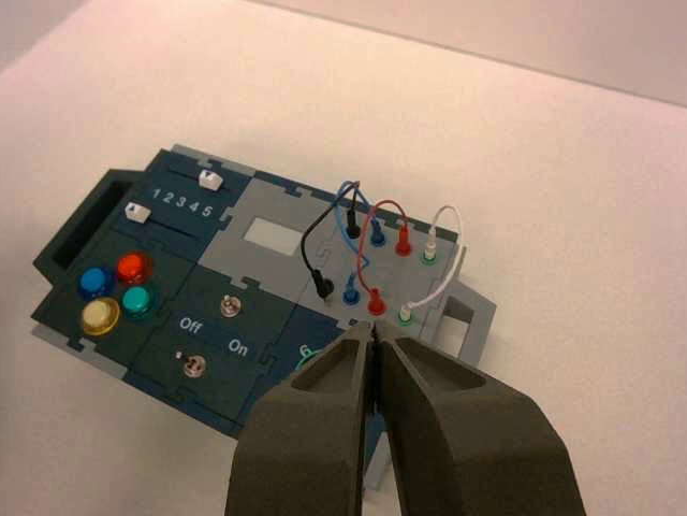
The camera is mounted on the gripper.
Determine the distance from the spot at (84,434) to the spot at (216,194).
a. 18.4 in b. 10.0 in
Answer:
b
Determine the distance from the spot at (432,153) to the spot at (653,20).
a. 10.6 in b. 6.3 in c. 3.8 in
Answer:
a
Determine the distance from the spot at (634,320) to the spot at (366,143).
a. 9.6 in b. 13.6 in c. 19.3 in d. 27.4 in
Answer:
b
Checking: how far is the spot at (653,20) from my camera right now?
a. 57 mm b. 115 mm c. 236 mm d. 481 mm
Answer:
d
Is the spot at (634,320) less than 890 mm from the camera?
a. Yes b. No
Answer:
a
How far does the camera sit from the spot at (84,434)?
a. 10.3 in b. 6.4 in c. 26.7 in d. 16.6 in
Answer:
d
